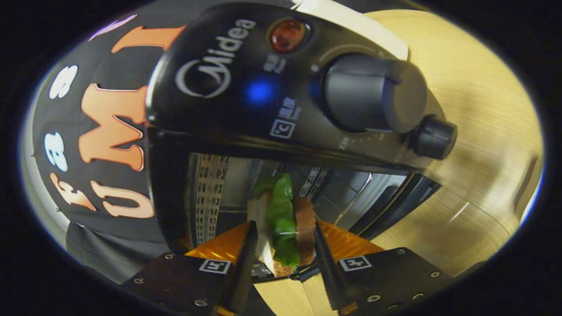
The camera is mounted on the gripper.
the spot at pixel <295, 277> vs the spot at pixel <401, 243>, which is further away The more distant is the spot at pixel <295, 277>.
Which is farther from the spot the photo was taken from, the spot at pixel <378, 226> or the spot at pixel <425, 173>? The spot at pixel <378, 226> lies farther out.
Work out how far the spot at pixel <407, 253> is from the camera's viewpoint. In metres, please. Somewhere near 0.060 meters.
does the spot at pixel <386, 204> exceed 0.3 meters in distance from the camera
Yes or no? no
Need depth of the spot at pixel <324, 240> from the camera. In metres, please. Around 0.095 meters.
